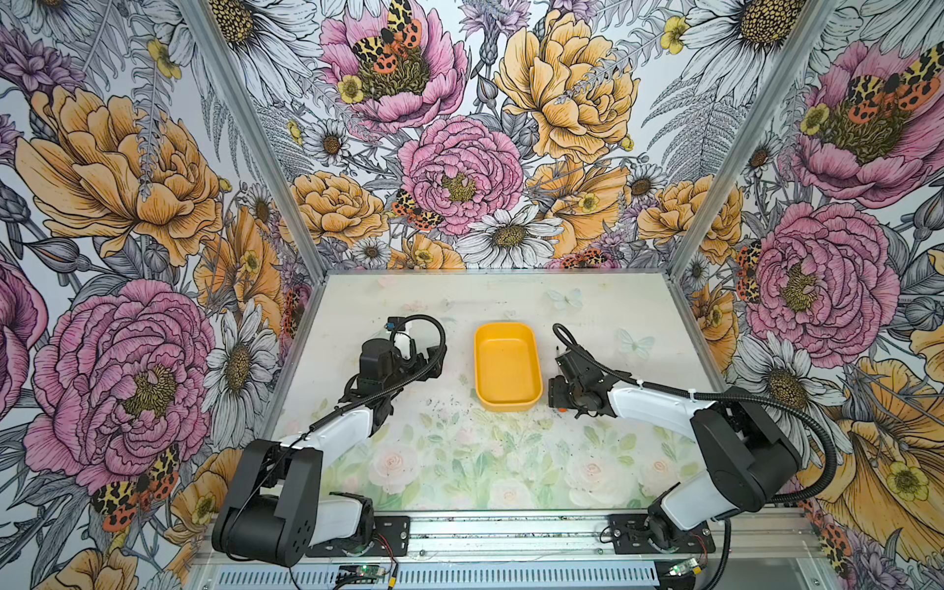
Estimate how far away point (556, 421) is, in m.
0.914
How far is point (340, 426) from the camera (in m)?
0.559
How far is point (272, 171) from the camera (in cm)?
96.4
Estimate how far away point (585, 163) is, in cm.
99.4
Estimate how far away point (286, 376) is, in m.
1.045
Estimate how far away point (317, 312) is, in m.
1.137
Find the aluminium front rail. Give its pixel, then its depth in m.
(486, 536), 0.769 m
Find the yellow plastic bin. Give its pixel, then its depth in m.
(508, 373), 0.996 m
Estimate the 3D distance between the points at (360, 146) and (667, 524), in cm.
105.8
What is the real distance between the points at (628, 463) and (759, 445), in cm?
41.5
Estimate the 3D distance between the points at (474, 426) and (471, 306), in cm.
37.5
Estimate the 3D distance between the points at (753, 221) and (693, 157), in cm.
22.4
